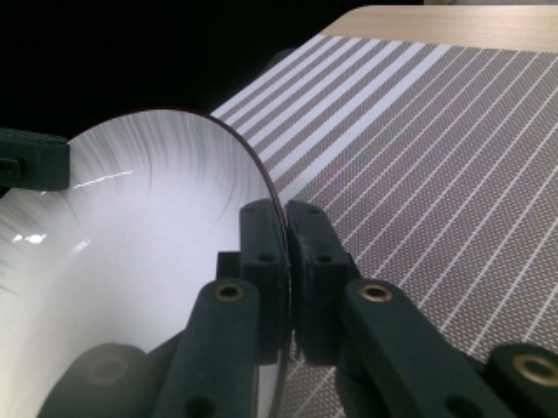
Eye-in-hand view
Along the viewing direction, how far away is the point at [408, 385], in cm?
About 5.1 cm
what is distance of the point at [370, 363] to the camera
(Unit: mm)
About 62 mm
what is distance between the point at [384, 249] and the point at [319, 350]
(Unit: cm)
About 13.4 cm
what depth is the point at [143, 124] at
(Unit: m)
About 0.173 m
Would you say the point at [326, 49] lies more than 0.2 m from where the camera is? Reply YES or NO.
YES
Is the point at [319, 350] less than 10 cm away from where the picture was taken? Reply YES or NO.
YES
